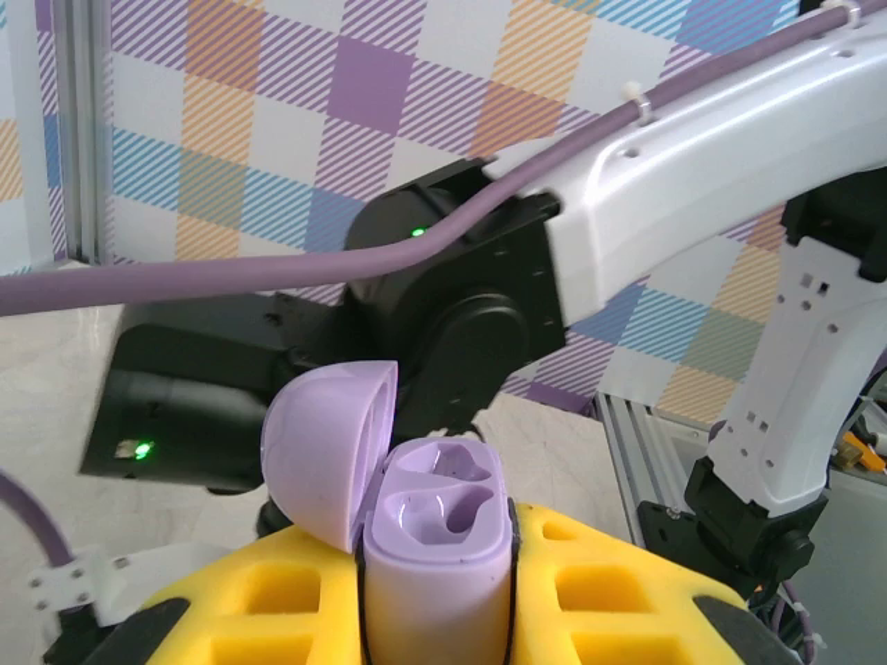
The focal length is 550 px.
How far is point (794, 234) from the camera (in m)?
0.305
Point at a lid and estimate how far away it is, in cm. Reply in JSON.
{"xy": [330, 419], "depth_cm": 7.0}
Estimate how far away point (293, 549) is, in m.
0.071
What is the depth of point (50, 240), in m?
0.694
